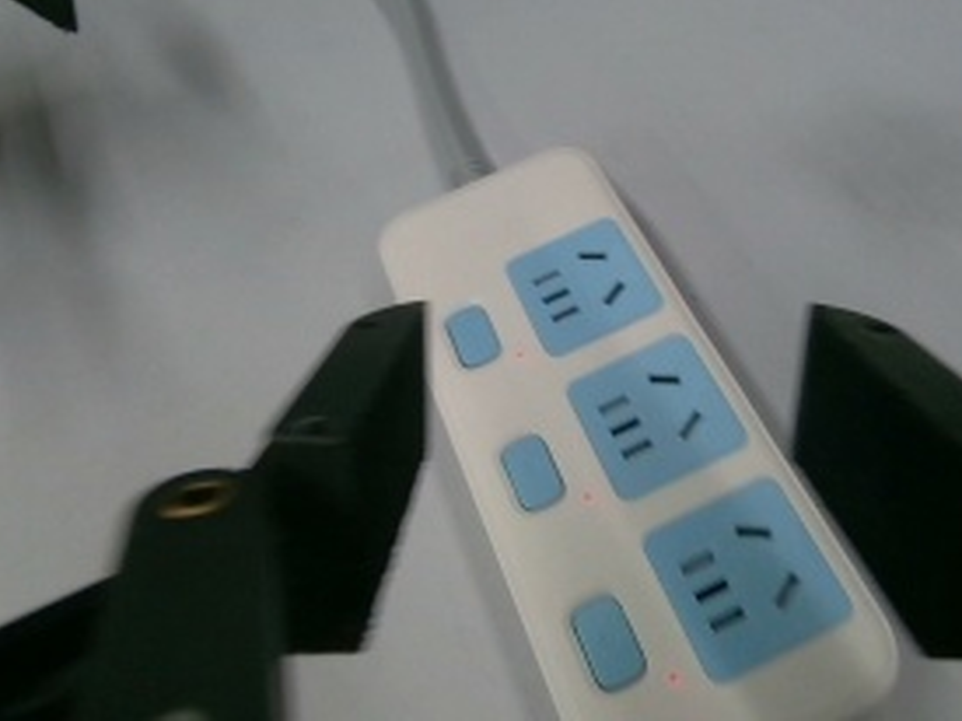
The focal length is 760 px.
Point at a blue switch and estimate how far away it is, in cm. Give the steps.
Position in the image: (533, 470)
Edge pixels: (518, 438), (545, 506)
Size in the image = sqrt((545 - 518)^2 + (506 - 438)^2) = 73 px
Real size: about 1.8 cm
Distance from the camera = focal length * real size / size in the image = 760 * 1.8 / 73 = 18.7 cm
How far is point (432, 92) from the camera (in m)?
0.296
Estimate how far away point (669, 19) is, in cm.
29.6
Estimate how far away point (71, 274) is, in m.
0.278
